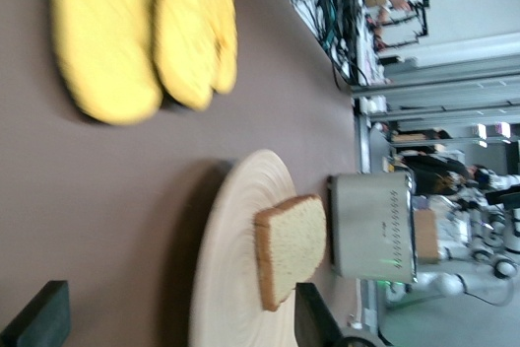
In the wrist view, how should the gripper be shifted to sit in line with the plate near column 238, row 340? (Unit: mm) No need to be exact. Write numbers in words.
Right forty-one millimetres, then down one hundred forty-eight millimetres
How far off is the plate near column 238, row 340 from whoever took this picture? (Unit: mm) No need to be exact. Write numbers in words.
Three hundred seventy-five millimetres
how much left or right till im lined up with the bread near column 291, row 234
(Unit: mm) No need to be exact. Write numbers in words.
Right one hundred nine millimetres
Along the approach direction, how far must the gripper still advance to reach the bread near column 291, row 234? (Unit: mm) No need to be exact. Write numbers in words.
Two hundred eighty-eight millimetres
